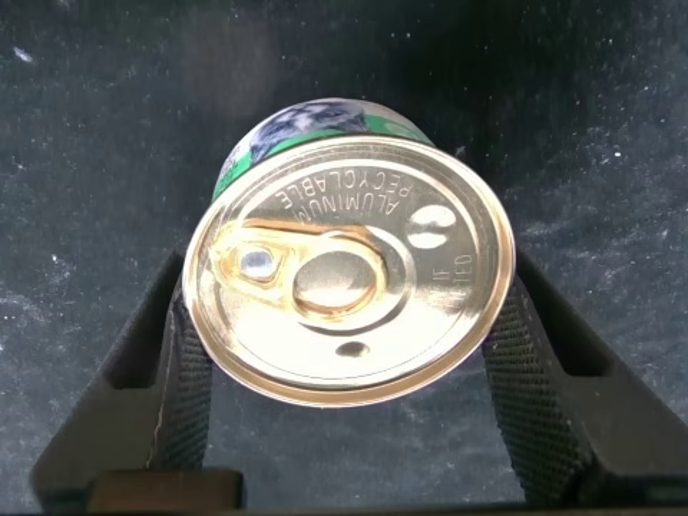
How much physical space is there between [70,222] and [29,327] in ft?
0.135

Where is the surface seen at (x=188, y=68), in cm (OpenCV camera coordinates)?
(-3.3, -4.1, 9.6)

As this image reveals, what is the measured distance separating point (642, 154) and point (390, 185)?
0.076 m

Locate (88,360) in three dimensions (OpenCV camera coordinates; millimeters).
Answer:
(-81, 32, 138)

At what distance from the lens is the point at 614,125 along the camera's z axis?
0.118 meters

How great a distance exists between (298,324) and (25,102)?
0.077 m

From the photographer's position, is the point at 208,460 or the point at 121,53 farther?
the point at 208,460

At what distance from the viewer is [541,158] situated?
0.121 meters

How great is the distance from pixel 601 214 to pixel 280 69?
95 mm

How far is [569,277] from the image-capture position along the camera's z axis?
0.145m

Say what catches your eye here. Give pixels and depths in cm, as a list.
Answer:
- can [349,265]: 9.5 cm

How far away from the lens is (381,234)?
93mm

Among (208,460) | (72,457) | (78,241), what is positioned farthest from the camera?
(208,460)

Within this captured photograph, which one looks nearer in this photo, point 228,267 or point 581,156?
point 228,267

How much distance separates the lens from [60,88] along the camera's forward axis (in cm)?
9.4

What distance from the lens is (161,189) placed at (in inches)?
4.35

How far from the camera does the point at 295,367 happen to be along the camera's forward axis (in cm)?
10.6

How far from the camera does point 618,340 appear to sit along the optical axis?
164 millimetres
